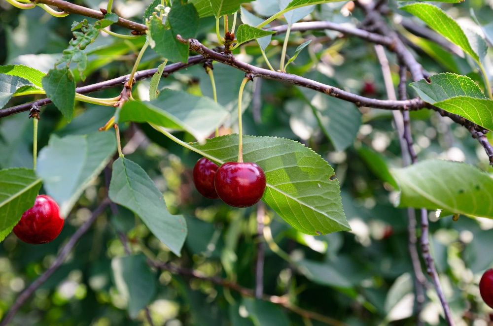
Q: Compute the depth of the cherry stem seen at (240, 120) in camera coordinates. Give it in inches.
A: approximately 8.7 in
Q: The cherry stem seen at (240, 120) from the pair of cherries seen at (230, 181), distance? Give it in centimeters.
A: approximately 2.6 cm
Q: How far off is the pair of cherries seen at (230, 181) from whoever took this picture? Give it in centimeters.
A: approximately 21.3 cm
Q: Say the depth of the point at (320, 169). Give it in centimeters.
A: approximately 22.1 cm
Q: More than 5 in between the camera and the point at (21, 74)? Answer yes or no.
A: yes
